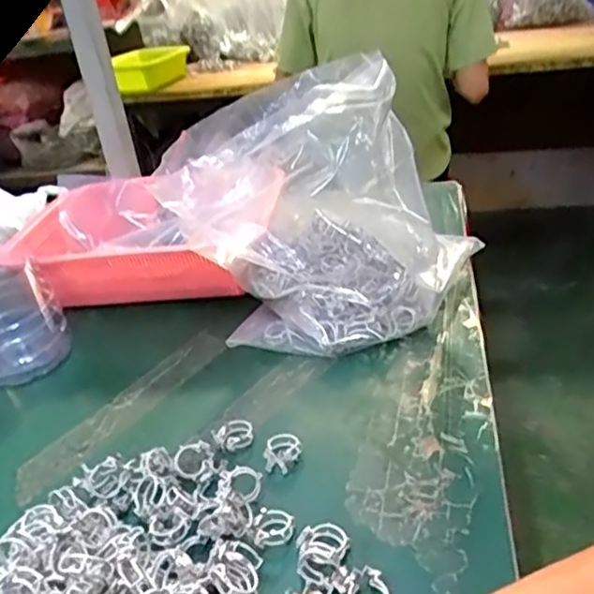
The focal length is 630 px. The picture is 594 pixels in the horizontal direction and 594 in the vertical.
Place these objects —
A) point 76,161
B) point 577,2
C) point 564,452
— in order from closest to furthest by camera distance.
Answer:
point 577,2 → point 564,452 → point 76,161

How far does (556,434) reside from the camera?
1.371 meters

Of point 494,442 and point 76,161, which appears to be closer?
point 494,442

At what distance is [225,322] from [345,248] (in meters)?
0.146

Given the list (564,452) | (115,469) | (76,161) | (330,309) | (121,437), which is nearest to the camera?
(115,469)

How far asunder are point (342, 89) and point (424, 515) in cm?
36.5

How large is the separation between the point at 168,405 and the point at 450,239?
337mm

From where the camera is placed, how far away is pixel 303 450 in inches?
18.36

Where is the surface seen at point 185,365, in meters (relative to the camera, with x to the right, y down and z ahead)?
(-0.104, 0.065, 0.588)

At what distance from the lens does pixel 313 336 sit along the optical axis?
0.555 meters

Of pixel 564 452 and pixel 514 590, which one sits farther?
pixel 564 452

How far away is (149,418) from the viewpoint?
1.721 ft

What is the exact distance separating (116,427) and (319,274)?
0.223 meters

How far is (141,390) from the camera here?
22.28 inches

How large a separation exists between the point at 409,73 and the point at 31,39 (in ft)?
3.660

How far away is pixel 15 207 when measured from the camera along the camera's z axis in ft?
2.533

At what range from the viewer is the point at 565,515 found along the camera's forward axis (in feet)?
4.166

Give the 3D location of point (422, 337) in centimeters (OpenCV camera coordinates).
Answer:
(11.3, 3.7, 56.7)

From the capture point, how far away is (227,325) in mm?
627

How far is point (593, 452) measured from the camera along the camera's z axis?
4.432 ft

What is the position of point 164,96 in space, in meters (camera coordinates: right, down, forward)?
(-0.332, -0.502, 1.572)

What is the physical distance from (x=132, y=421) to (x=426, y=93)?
2.947 feet

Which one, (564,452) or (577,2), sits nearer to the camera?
(577,2)
